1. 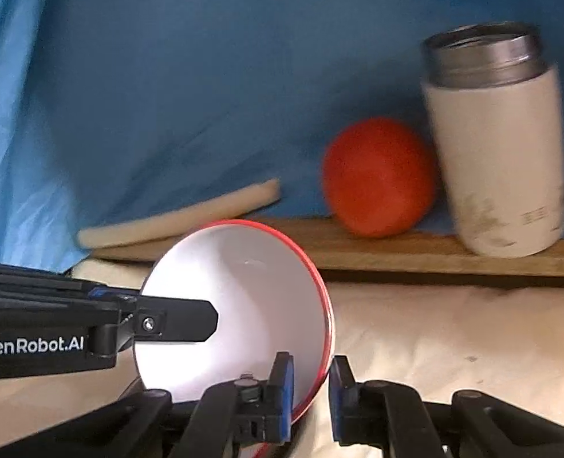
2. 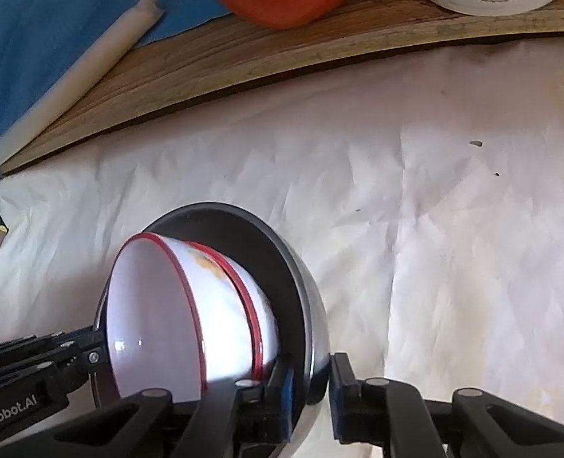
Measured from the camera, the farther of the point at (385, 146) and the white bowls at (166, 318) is the point at (385, 146).
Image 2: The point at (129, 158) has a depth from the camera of thirty centimetres.
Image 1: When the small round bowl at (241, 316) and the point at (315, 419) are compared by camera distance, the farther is the point at (315, 419).
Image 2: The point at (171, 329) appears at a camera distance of fifteen centimetres.
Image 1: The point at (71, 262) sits forty-four centimetres from the camera.
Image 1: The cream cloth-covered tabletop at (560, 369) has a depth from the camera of nineteen centimetres.
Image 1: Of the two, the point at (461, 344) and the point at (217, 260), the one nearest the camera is the point at (217, 260).
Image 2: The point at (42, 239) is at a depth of thirty-five centimetres.
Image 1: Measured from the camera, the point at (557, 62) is eighteen centimetres away.
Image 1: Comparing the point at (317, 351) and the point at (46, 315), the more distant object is the point at (317, 351).
